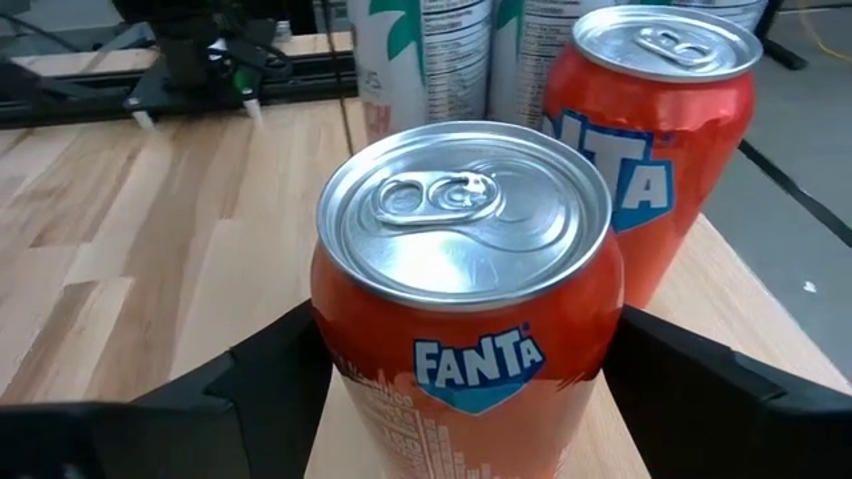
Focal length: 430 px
Viewed through the wrist-mounted camera, the shelf plank @ (x=746, y=313) is displaced vertically from the gripper's boresight by 49 mm down.
The gripper's remaining advance to be level with the shelf plank @ (x=746, y=313) is 83 mm.
In its own frame, the gripper should go toward the orange Fanta can @ (x=465, y=293) by 6 mm left and 24 mm up.
The lateral offset of the shelf plank @ (x=746, y=313) from the gripper fingertips is 138 mm right.
